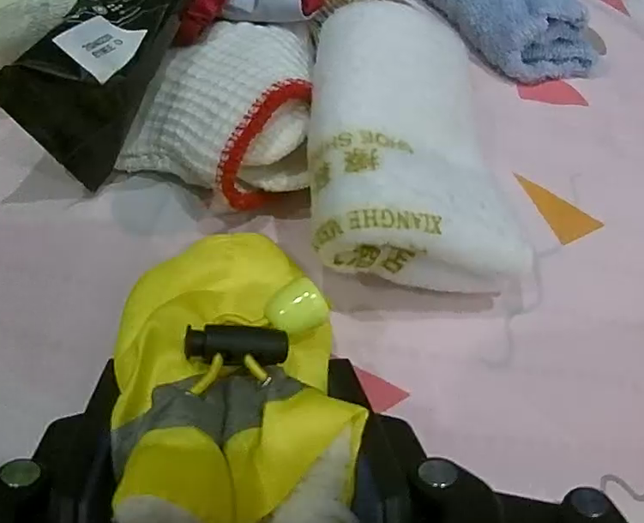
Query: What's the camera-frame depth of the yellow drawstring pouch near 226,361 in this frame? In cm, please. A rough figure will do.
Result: 10 cm
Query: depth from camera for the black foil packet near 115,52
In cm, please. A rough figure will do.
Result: 14 cm
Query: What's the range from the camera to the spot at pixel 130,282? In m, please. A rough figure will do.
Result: 0.14 m
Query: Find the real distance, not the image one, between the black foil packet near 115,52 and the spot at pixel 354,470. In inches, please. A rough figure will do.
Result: 5 in
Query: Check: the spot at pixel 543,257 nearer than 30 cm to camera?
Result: yes
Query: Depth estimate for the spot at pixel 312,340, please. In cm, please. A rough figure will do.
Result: 11 cm
